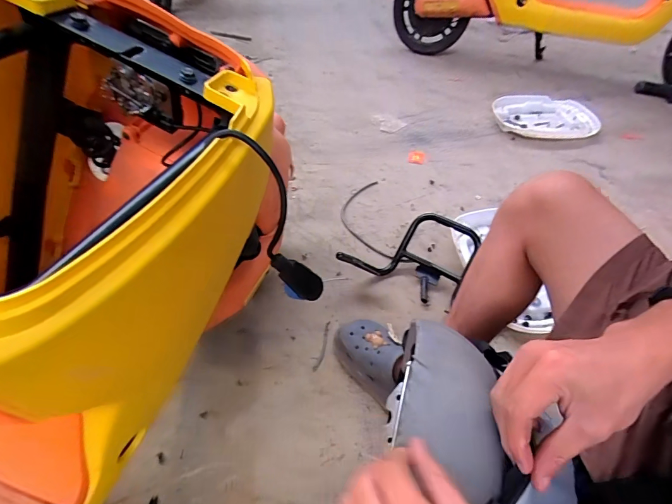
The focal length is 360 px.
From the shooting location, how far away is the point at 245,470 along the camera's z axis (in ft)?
1.987

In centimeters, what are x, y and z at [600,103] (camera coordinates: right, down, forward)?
(104.8, -58.6, 142.4)

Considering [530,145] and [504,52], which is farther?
[504,52]

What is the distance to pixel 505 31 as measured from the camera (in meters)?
2.067

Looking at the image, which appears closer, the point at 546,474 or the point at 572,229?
the point at 546,474

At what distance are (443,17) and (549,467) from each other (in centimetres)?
198.5

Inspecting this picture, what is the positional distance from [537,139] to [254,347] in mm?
1207

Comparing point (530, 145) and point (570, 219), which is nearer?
point (570, 219)

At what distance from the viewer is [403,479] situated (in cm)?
20.9

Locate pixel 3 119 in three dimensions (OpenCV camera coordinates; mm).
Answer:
(-437, -174, 474)

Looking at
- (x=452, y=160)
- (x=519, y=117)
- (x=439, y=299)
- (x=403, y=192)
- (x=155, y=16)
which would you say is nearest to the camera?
(x=155, y=16)

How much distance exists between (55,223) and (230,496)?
0.491m

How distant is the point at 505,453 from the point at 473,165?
3.471 ft

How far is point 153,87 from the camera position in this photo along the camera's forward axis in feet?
1.114

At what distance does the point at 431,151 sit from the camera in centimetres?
124.3

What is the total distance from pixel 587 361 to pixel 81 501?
508 millimetres

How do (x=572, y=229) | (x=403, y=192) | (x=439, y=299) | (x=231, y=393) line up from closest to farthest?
(x=572, y=229) → (x=231, y=393) → (x=439, y=299) → (x=403, y=192)

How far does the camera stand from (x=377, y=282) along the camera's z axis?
2.813 ft

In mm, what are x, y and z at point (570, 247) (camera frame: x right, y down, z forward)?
(311, -5, 478)

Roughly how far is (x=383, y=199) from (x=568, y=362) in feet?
2.762

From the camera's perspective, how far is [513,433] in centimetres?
25.8

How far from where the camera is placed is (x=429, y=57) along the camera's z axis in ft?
5.990

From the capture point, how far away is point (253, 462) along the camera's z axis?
0.613 meters
